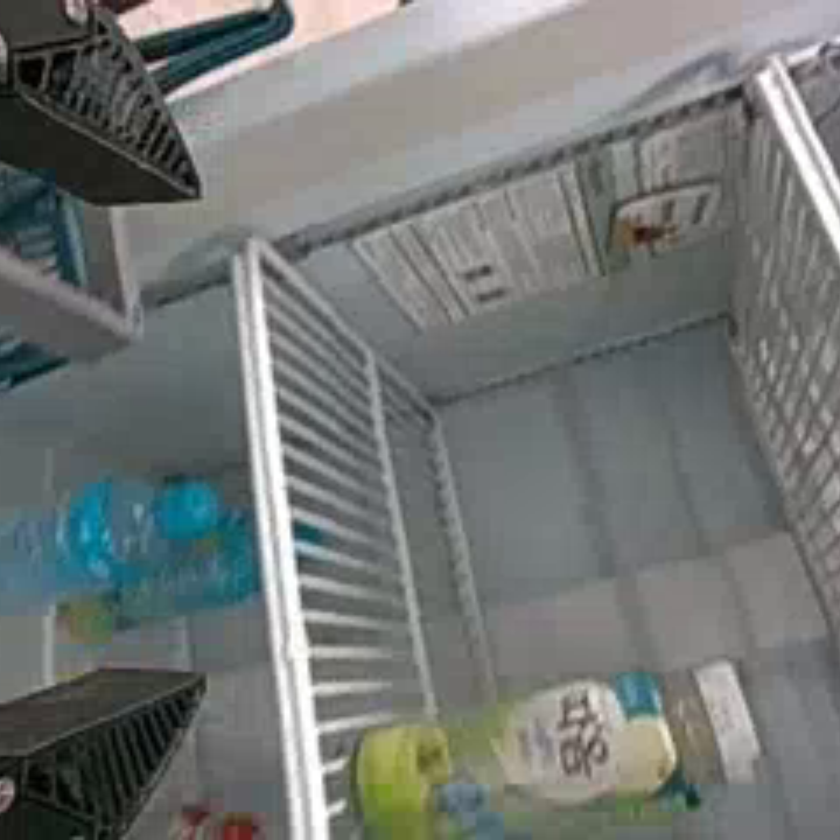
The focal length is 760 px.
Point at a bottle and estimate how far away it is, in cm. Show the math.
Location: (33, 558)
Edge pixels: (37, 513), (61, 597)
Size in the image = sqrt((61 - 37)**2 + (597 - 513)**2) = 87 px
Physical size ~ 4.9 cm
Depth = focal length * physical size / size in the image = 760 * 4.9 / 87 = 42.8 cm
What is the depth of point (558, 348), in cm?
65.1
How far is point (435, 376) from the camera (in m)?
0.652
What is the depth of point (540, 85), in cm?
37.5
